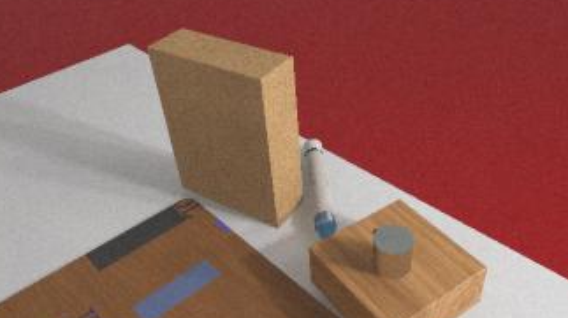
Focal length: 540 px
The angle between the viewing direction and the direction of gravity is 53°.
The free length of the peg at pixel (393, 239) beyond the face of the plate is 2.4 cm.
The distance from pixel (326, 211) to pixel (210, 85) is 13.8 cm.
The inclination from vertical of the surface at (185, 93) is 0°.
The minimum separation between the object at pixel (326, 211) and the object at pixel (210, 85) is 0.6 cm.
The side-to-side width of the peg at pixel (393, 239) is 2.7 cm.
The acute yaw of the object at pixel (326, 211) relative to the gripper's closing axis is 84°.
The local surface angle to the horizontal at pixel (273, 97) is 90°.
